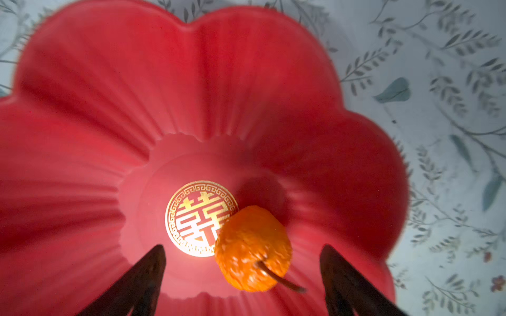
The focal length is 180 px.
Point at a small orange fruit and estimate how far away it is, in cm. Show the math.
Pixel: (253, 249)
Edge pixels: (226, 278), (280, 223)
Size in the image = √((280 - 226)² + (278 - 223)²) = 77 px
Real size ≈ 4.7 cm
Distance from the camera = focal length · real size / size in the image = 180 · 4.7 / 77 = 11.0 cm
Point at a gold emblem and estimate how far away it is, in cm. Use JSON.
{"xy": [191, 216], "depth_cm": 14.3}
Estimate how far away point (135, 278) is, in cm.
6.8
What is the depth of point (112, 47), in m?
0.09
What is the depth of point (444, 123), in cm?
15.0
